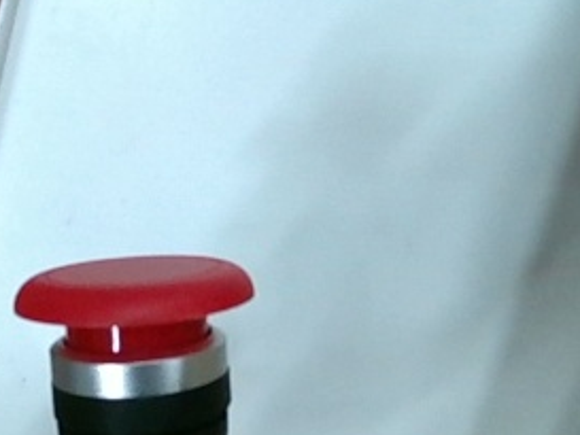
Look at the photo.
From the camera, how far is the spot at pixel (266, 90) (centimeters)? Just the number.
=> 21.1
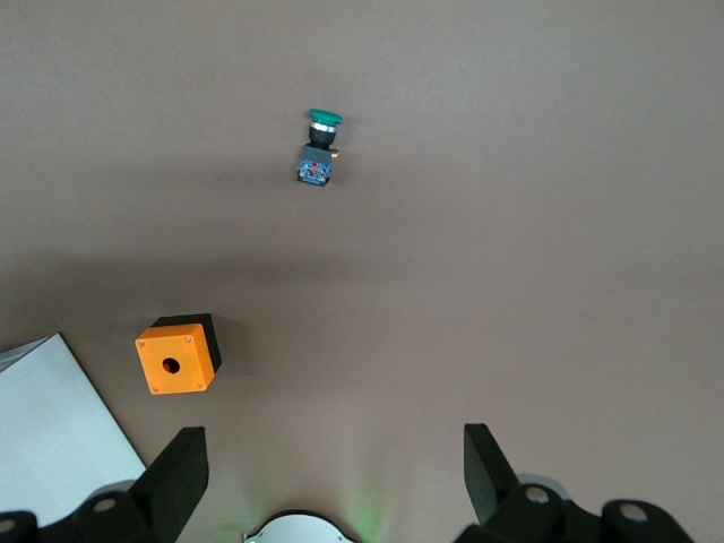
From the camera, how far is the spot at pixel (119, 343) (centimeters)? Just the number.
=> 59.4
